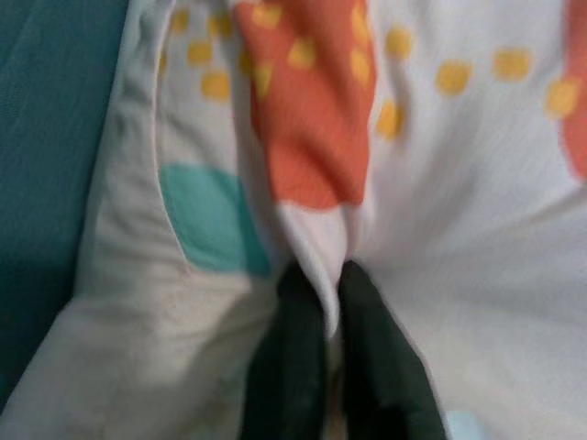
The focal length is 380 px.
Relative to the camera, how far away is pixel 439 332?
0.313ft

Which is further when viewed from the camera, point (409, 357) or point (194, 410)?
point (194, 410)

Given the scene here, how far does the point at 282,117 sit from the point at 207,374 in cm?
6.7

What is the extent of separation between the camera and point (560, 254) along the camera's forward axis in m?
0.088

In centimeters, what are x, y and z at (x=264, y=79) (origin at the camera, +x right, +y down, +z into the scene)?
(-0.8, -3.5, 9.3)

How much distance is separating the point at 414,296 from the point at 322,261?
0.030 meters

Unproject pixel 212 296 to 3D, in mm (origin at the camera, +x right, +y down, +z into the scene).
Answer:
(-22, 21, 99)

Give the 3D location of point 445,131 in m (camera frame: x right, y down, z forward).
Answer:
(0.036, -0.021, 0.090)

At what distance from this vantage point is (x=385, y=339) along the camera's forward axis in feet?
0.234

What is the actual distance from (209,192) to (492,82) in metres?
0.076

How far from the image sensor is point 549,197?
0.086 m

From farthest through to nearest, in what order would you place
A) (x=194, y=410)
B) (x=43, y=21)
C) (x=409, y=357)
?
(x=43, y=21) > (x=194, y=410) > (x=409, y=357)

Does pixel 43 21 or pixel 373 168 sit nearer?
pixel 373 168

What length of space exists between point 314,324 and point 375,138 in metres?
0.049

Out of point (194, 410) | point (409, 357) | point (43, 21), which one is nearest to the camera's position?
point (409, 357)

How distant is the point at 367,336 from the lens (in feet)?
0.234

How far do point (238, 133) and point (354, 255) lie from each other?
0.144 feet

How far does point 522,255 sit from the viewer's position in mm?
90

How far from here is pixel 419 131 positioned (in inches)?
3.59

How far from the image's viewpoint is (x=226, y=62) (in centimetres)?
10.2

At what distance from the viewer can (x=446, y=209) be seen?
0.296 ft
